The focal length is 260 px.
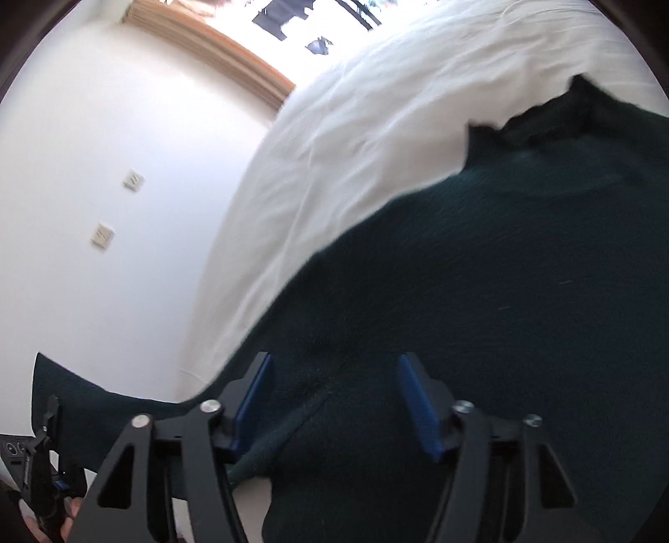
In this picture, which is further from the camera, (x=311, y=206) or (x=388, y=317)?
(x=311, y=206)

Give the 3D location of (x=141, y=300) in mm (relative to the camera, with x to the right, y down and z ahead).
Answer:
(-863, 44, 906)

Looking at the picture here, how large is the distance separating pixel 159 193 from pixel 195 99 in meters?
0.860

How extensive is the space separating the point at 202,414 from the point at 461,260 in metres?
0.141

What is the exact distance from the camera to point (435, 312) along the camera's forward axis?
13.0 centimetres

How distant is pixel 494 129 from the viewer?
14.6cm

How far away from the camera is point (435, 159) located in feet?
0.666

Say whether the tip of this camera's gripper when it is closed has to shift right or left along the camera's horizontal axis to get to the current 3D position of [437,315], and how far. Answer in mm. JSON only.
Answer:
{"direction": "right", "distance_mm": 53}

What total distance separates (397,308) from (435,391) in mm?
65

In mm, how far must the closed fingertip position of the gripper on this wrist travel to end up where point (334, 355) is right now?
29

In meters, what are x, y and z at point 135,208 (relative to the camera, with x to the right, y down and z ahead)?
(-0.976, -0.401, 0.924)

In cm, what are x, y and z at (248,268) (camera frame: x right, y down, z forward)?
(-12.6, -3.2, 35.6)

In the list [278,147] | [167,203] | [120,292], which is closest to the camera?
[278,147]

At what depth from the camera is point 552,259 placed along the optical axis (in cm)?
9.7

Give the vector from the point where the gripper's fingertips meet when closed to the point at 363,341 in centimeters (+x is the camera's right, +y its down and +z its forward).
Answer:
(1.5, -0.6, 2.1)

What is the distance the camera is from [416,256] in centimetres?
14.6

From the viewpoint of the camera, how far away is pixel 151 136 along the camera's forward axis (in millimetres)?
988

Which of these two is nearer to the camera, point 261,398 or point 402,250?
point 261,398

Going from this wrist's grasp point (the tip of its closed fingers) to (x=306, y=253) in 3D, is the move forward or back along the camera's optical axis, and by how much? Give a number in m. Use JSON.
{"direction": "forward", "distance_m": 0.145}

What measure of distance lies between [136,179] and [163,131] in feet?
1.277

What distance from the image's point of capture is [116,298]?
81.1cm

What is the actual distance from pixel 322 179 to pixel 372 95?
208 mm

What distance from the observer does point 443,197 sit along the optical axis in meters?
0.153

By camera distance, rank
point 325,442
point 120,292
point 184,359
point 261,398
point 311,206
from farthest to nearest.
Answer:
point 120,292
point 184,359
point 311,206
point 325,442
point 261,398

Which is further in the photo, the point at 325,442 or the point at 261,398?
the point at 325,442

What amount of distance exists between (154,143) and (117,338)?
1.067 m

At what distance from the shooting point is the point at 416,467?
0.099m
